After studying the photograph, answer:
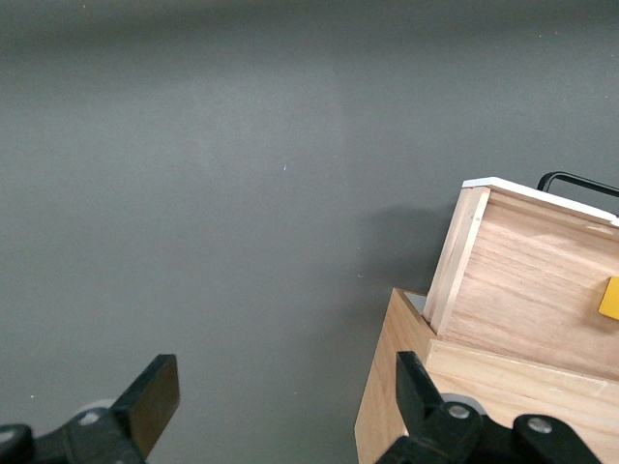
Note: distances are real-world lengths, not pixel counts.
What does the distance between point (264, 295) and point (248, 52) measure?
14.50 inches

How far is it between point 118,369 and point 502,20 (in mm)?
810

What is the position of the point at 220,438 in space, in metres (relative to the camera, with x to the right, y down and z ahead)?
(-0.161, 0.352, 0.647)

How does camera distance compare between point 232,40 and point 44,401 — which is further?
point 44,401

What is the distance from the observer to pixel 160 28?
54.1cm

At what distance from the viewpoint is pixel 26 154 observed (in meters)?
0.574

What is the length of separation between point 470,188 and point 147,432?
1.371 feet

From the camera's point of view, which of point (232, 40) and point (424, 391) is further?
point (232, 40)

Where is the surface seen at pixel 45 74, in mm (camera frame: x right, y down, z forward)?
(-398, -241, 555)

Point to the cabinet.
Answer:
(484, 395)

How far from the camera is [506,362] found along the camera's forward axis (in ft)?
1.273

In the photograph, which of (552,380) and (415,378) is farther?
(552,380)

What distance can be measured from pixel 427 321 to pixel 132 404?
15.49 inches

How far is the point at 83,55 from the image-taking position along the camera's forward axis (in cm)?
54.9

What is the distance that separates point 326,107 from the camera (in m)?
0.554

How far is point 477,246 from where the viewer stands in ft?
1.478

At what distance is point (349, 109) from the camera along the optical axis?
21.83 inches

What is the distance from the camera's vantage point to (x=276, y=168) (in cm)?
57.0
